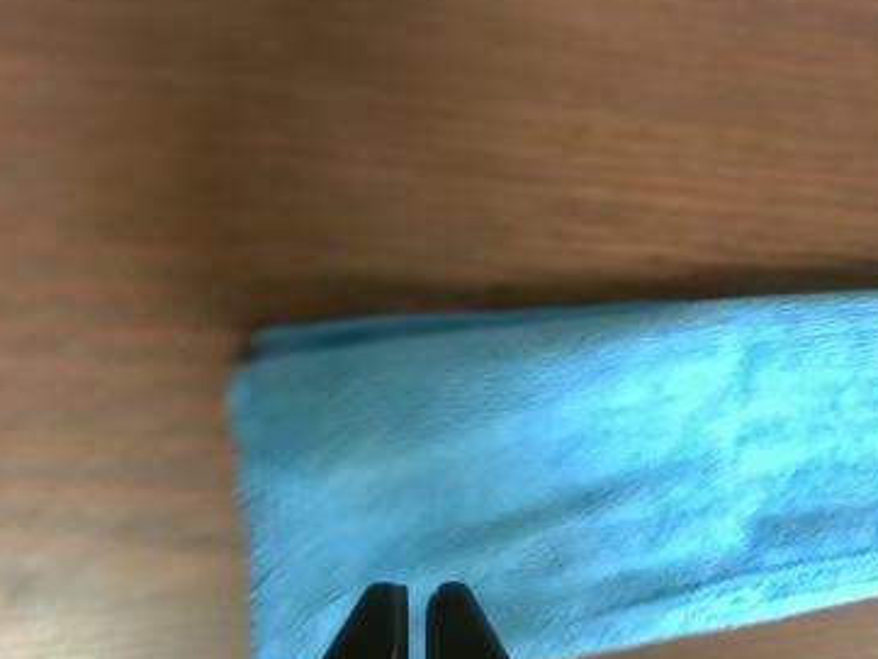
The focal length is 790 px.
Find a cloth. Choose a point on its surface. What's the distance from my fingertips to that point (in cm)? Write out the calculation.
Where the fingertips would meet: pixel (404, 623), depth ≈ 9.5 cm
Cloth: pixel (679, 468), depth ≈ 23.9 cm
Ahead = object depth - fingertip depth = 23.9 - 9.5 = 14.4 cm
Right of the fingertips ≈ 8.2 cm
Down from the fingertips ≈ 0.4 cm
Straight-line distance = sqrt(ahead^2 + right^2 + down^2) = sqrt(14.4^2 + 8.2^2 + 0.4^2) = 16.6 cm
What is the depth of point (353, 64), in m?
0.229
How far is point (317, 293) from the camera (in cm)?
22.4
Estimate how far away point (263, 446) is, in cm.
20.5
